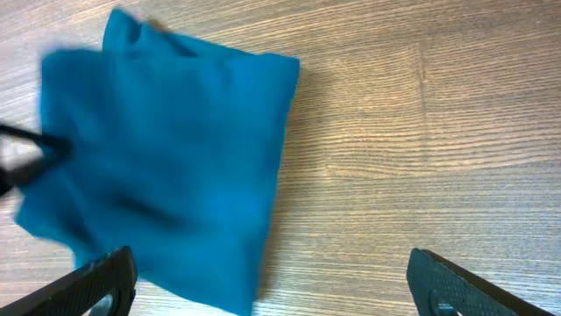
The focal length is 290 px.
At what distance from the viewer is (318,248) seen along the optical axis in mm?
230

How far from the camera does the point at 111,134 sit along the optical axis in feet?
0.84

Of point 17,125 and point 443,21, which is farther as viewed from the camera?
point 17,125

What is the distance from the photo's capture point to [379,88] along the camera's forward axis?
0.23 meters

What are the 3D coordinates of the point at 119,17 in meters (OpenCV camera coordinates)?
(-0.167, -0.146, 0.297)

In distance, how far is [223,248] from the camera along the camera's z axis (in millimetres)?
240

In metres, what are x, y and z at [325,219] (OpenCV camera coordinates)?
(0.039, 0.051, 0.230)

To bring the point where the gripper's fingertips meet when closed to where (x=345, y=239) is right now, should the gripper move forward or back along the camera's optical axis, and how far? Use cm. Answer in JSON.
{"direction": "forward", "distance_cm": 13.0}

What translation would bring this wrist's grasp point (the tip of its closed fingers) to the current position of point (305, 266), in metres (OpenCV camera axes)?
(0.023, 0.054, 0.137)

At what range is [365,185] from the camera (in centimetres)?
22.4

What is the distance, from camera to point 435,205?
0.21m

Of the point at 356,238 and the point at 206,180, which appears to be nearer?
the point at 356,238

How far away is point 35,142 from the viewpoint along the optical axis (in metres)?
0.23

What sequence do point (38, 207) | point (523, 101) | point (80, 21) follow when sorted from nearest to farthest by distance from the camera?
point (523, 101), point (38, 207), point (80, 21)

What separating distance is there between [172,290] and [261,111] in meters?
0.18

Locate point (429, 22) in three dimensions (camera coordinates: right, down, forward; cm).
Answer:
(11.8, -10.5, 22.0)

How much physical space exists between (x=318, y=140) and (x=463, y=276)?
17.1cm

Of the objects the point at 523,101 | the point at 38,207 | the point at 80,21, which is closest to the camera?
the point at 523,101

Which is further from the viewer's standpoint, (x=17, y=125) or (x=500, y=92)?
(x=17, y=125)

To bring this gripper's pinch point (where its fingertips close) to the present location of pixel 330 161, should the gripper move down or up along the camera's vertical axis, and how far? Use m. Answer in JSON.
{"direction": "up", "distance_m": 0.031}

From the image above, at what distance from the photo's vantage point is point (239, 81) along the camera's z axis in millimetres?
237

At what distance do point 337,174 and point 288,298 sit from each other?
109 millimetres

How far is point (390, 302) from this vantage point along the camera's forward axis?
213 mm

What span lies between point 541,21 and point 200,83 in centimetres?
25.9

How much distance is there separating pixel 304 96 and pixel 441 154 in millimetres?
115

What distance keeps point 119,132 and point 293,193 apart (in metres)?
0.17

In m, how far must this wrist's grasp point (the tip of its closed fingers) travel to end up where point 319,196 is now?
0.14
